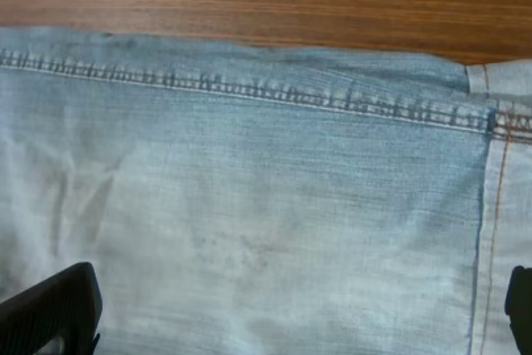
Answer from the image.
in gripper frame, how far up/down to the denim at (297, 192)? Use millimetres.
53 millimetres down
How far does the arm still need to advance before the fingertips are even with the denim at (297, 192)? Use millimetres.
121 millimetres
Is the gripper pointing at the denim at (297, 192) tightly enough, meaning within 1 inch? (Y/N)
N
